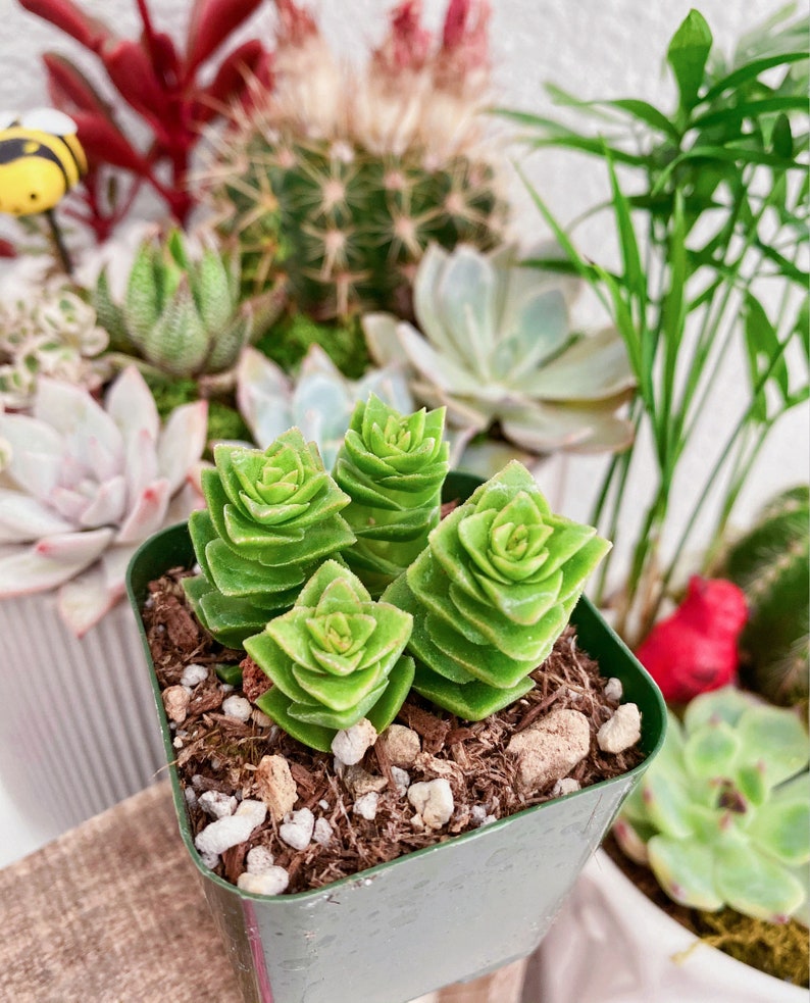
> The red bird figurine at (697, 641) vs pixel (210, 763): how much deeper into the scene is the first? Give it in mm. A rough figure will do.
Close to 94 millimetres.
> Measure the straight-line distance from the white perlite pebble at (550, 748) to the red bird figurine at (697, 641). Give it in mm. A rough figure will do.
Best guess: 102 millimetres.
> Tell me how far into the scene the white perlite pebble at (550, 748) sits, measured from the camera. Give it in mm. A rough figure will do.
165 millimetres.
> i need the depth for the white succulent rosette at (508, 351)
Give it in mm. A rough figure will do.
Around 274 millimetres.
> Relative to the camera, is pixel (238, 627) nearer than pixel (788, 523)?
Yes.
> I'd like to know the distance between pixel (788, 523) and the green succulent rosette at (493, 594). Give it in mm. A rough figure will do.
roughly 152 millimetres
